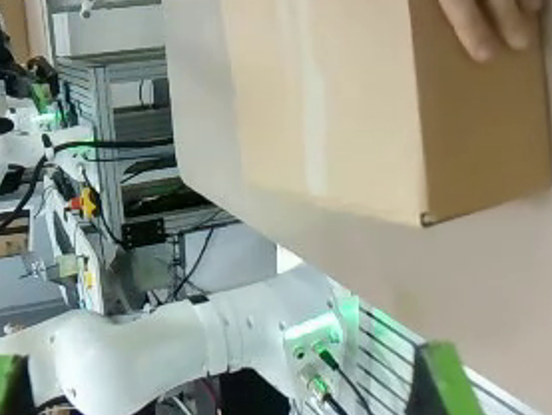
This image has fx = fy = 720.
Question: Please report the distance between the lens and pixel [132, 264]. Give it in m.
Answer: roughly 2.664 metres

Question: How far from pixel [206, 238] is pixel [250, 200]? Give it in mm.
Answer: roughly 1707 millimetres

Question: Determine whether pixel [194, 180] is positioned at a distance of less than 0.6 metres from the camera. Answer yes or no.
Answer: no

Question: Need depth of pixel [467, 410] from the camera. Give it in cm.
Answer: roughly 11.6 centimetres

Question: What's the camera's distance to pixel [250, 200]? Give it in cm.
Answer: roughly 86.1 centimetres

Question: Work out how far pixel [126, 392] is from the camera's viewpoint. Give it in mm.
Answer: roughly 820 millimetres

